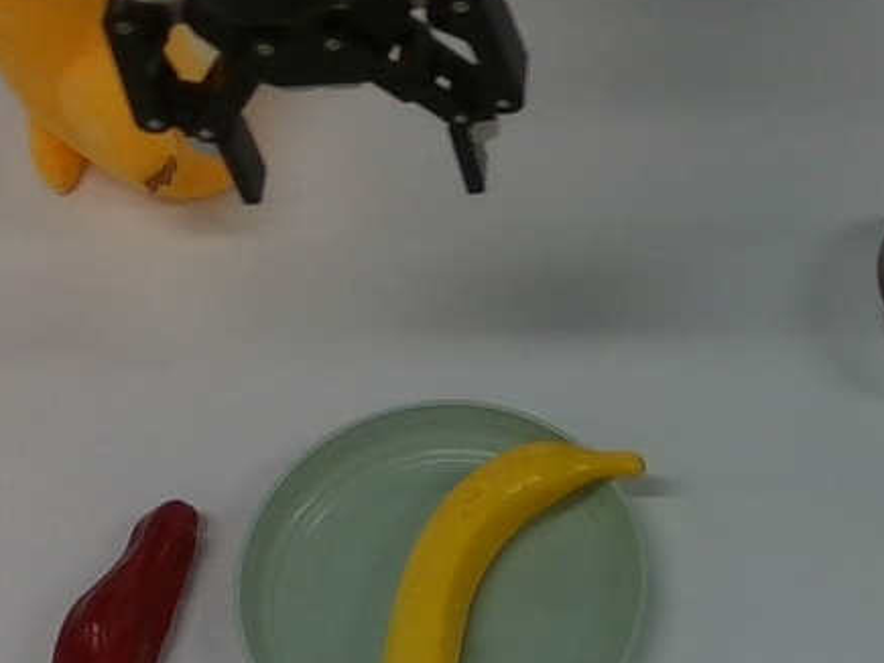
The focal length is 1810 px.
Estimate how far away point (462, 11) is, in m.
0.65
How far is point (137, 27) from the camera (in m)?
0.66
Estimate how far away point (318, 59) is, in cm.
67.2
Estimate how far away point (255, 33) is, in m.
0.66
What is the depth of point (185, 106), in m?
0.70
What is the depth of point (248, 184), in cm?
73.2
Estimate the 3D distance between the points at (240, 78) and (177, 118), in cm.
4.6
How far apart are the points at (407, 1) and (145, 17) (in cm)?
9.8
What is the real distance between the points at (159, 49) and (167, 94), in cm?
3.5
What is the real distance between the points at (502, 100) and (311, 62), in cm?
7.2
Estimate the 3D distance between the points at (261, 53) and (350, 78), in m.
0.04
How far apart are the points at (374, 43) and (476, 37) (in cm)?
3.8
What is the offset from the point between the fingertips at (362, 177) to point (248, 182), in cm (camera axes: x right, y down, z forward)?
-4.4, 0.3, -0.9
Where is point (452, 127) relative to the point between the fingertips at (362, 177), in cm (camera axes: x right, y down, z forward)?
4.2, -1.2, -4.0
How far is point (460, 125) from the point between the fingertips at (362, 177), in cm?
6.4
